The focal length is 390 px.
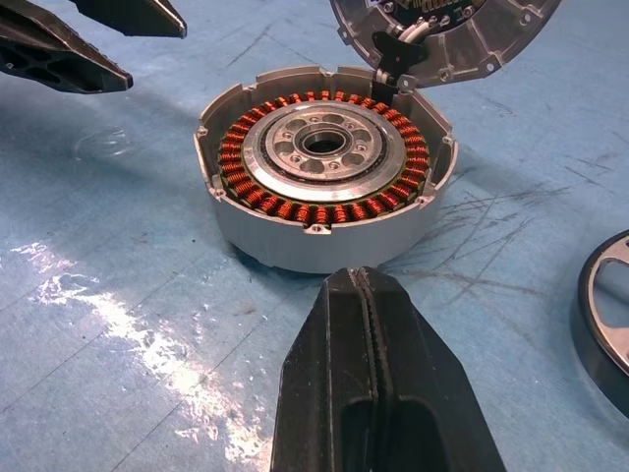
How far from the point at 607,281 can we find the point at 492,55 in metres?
0.096

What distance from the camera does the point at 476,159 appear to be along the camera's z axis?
18.9cm

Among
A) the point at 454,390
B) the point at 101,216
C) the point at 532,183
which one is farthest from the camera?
the point at 532,183

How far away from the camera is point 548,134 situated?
0.677 feet

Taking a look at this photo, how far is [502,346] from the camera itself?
129 mm

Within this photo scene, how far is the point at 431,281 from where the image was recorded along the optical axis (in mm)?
144

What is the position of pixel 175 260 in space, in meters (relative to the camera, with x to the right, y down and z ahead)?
(-0.050, 0.009, 0.145)

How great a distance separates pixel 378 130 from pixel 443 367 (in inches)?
4.21

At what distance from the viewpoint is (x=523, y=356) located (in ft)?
0.417

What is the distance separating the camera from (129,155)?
180 millimetres

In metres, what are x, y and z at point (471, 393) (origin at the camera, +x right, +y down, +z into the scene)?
(0.026, 0.025, 0.062)

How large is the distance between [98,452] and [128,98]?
0.569 feet

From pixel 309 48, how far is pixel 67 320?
8.37 inches

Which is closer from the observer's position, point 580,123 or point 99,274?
point 99,274

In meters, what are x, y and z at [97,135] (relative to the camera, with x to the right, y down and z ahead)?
(-0.103, -0.049, 0.188)

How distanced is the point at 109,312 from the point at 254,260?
52 mm

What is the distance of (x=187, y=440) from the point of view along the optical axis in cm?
10.8

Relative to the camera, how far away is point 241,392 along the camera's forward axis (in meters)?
0.116

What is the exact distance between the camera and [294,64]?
0.241 m

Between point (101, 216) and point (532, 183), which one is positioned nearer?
point (101, 216)

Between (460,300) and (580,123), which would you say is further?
(580,123)

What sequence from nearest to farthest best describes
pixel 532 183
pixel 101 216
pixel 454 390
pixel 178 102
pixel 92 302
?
pixel 454 390, pixel 92 302, pixel 101 216, pixel 532 183, pixel 178 102
